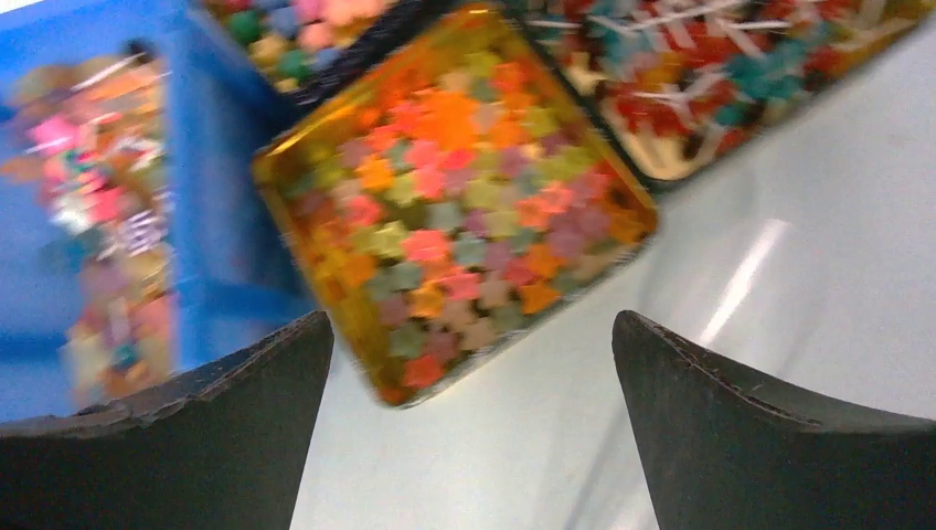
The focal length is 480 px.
### How deep is the blue bin at pixel (242, 297) relative to the fingertips, in the gripper's pointing direction? Give it in inches. Reply in plain English.
2.2 inches from the fingertips.

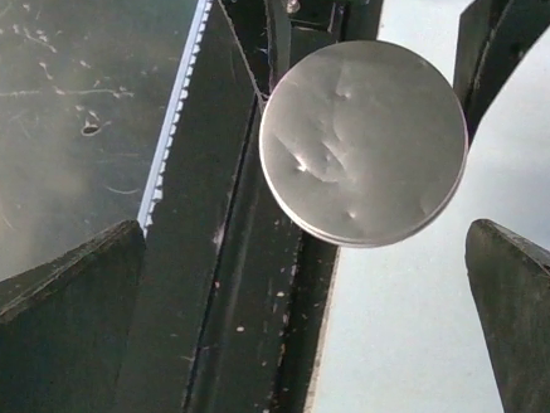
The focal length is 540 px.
### How deep is the round metal disc relative to the fingertips, in the gripper's pointing direction? Give it in inches. Reply in plain English.
2.6 inches from the fingertips.

